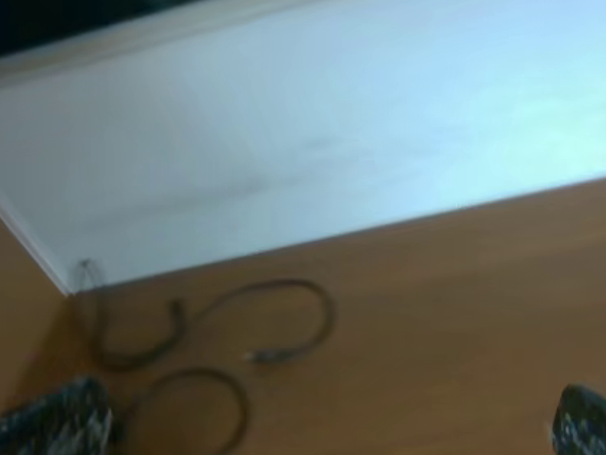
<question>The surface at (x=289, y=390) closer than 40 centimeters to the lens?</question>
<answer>no</answer>
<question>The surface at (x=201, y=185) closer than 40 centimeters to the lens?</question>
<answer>no</answer>
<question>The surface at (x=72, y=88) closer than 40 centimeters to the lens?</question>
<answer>no</answer>
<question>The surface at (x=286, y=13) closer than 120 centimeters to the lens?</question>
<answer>yes</answer>
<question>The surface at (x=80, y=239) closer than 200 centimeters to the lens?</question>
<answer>yes</answer>
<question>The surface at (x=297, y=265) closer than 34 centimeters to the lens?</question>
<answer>no</answer>
